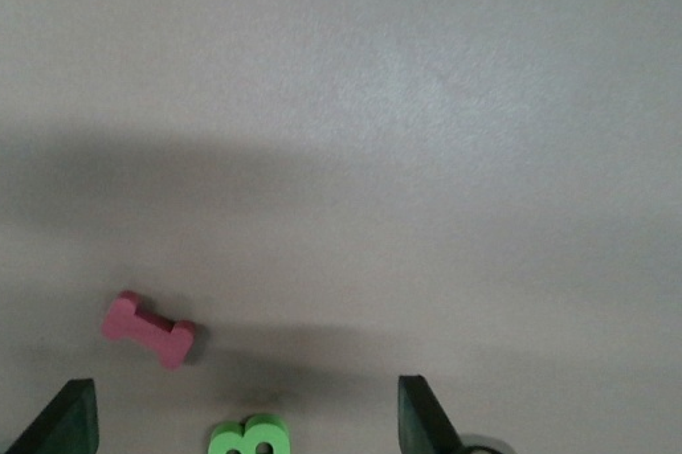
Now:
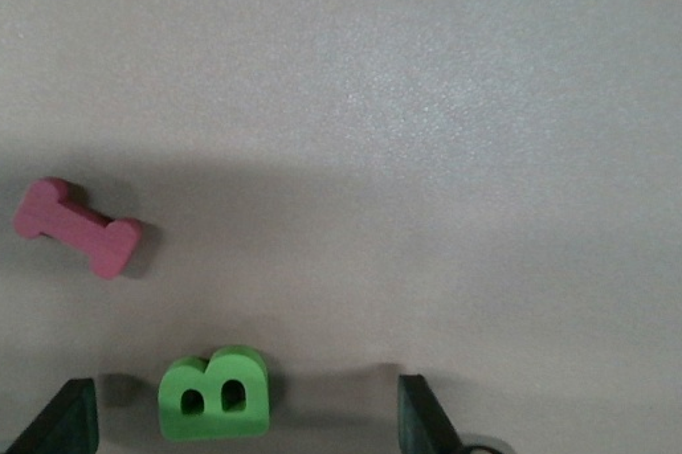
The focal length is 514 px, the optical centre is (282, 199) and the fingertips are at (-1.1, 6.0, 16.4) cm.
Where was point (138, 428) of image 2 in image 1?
out of view
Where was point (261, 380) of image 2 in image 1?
[285, 441]
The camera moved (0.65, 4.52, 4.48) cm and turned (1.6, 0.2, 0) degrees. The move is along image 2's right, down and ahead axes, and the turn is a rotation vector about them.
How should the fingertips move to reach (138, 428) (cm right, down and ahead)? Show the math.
Same point in image 1: out of view, so can't triangulate
Depth ≈ 15.1 cm
Right of the camera = (x - centre x) · depth / focal length = (138 - 282) · 15.1 / 514 = -4.2 cm
Down from the camera = (y - centre y) · depth / focal length = (428 - 199) · 15.1 / 514 = 6.7 cm
From the fingertips = (right, down, depth) - fingertips = (-4.2, 6.7, 15.1) - (-1.1, 6.0, 16.4) = (-3.1, 0.7, -1.3) cm
Is that point where the fingertips would close? maybe
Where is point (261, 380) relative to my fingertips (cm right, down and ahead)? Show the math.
Same point in image 1: (285, 441)
Lens distortion: small
Without the rotation = (285, 441) rotated by (-1.6, -0.2, 0) degrees = (283, 459)
Shift in y = 459 - 380 = 79 px
Pixels from centre = 459 - 199 = 260 px
Depth = (focal length · move down - pixels from centre · move ahead) / shift = (514 · 4.52 - 260 · 4.48) / 79 = (2323.28 - 1164.8) / 79 = 1158.48 / 79 = 14.7 cm
Right of the camera = (x - centre x) · depth / focal length = (261 - 282) · 14.7 / 514 = -0.6 cm
Down from the camera = (y - centre y) · depth / focal length = (380 - 199) · 14.7 / 514 = 5.2 cm
From the fingertips = (right, down, depth) - fingertips = (-0.6, 5.2, 14.7) - (-1.1, 6.0, 16.4) = (0.5, -0.8, -1.7) cm
Is that point where the fingertips would close? yes
